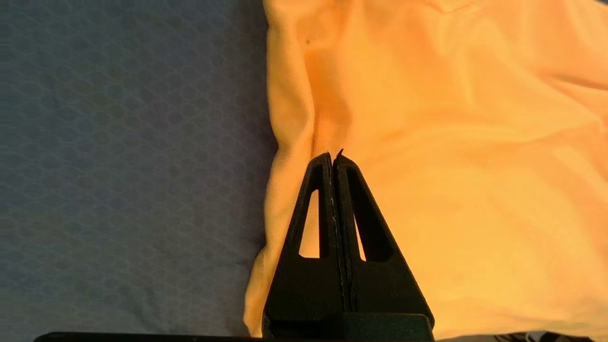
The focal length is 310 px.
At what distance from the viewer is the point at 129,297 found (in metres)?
0.166

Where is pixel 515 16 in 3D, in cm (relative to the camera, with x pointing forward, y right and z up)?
(18.2, 12.6, 9.4)

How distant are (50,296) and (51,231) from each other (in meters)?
0.036

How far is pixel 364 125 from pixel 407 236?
0.078m

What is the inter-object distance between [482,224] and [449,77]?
103 mm

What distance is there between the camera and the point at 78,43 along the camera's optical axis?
0.134 metres

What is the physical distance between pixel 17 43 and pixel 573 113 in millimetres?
309

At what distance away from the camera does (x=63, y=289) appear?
15.5cm

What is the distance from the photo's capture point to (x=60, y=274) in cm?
15.2

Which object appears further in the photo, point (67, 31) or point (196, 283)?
point (196, 283)

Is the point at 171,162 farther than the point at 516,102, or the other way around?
the point at 516,102

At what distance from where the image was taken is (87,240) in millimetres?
151

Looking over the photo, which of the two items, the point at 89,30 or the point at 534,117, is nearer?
the point at 89,30

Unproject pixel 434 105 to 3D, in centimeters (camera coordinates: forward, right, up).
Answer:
(18.0, 7.6, 4.0)

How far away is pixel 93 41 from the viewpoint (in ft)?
0.443

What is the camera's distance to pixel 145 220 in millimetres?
157

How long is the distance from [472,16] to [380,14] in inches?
2.34

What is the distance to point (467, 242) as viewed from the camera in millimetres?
208

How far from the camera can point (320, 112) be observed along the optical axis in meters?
0.160

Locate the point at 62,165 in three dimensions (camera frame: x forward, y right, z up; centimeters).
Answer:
(14.1, -11.1, 0.4)

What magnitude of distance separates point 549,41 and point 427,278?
16.9 centimetres
